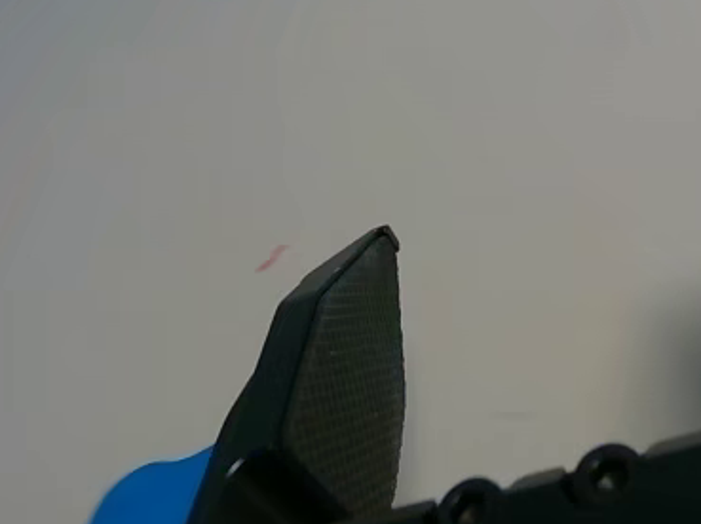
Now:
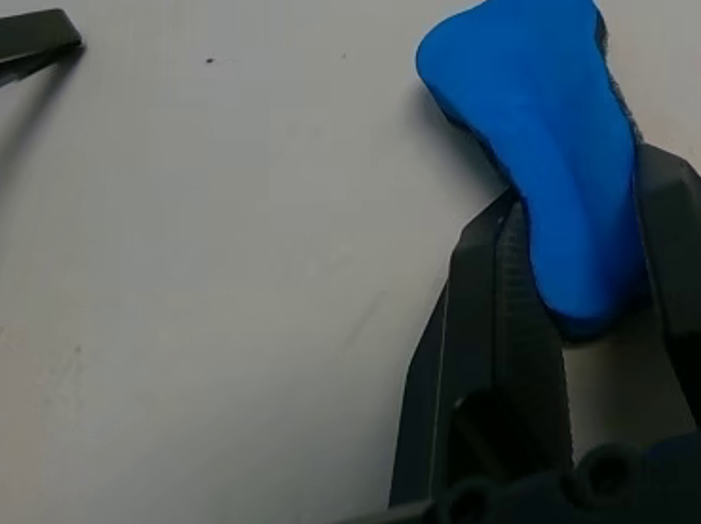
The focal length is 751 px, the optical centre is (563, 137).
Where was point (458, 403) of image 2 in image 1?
on the gripper
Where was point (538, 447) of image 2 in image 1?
on the gripper
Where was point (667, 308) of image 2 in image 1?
on the gripper
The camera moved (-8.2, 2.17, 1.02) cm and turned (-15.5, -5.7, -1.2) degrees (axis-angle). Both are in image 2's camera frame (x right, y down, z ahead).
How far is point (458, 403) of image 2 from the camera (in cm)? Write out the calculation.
Same point in image 1: it moves with the camera, so can't triangulate
Depth by eye ≈ 8.8 cm
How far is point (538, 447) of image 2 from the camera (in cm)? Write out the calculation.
Same point in image 1: it moves with the camera, so can't triangulate
Depth by eye ≈ 9.2 cm
